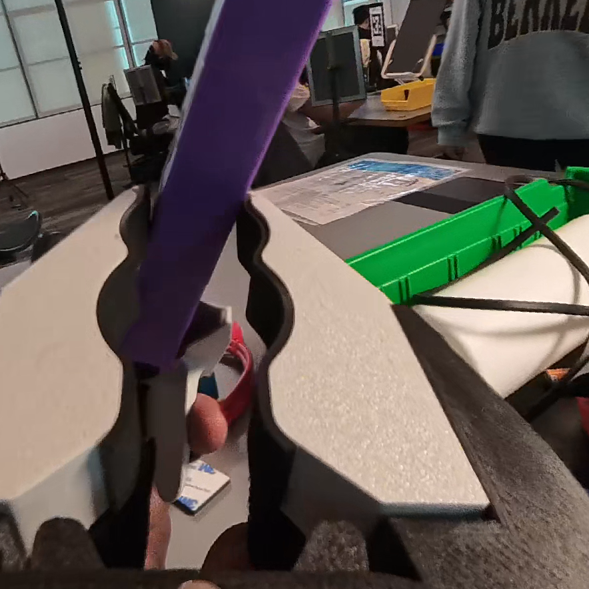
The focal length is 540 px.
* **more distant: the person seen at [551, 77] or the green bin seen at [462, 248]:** The person
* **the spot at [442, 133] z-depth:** 55 in
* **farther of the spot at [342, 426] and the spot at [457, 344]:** The spot at [457, 344]
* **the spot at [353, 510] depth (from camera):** 3 in
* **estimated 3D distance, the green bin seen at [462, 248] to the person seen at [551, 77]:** 34 in
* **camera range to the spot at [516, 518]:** 3 in
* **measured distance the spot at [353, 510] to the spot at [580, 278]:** 14 in
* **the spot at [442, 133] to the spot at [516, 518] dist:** 56 in
